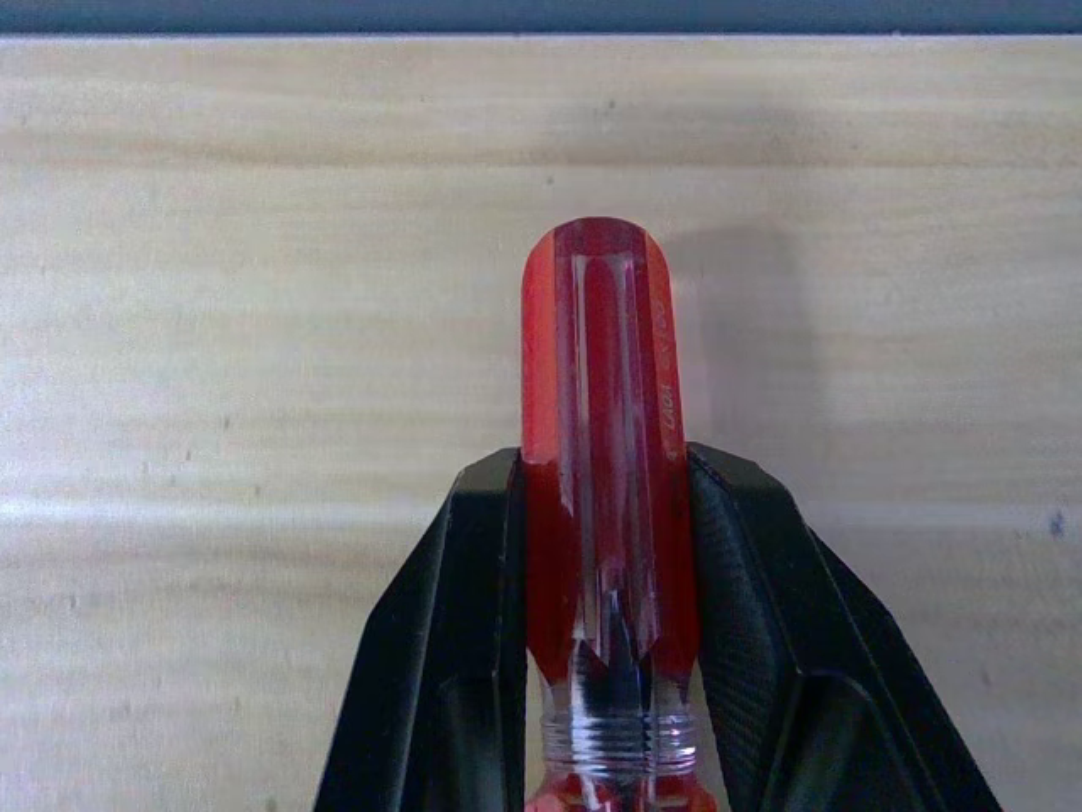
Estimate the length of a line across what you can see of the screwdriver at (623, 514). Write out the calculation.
True size: about 2.1 cm
Opposite edges: (529, 516), (689, 513)
Size in pixels = sqrt((689 - 529)^2 + (516 - 513)^2) = 160 px
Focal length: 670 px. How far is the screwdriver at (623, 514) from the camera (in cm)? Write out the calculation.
Distance from the camera = focal length * true size / size in pixels = 670 * 2.1 / 160 = 8.8 cm
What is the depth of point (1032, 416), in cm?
11.4
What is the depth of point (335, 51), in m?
0.146
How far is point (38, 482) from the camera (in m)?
0.117
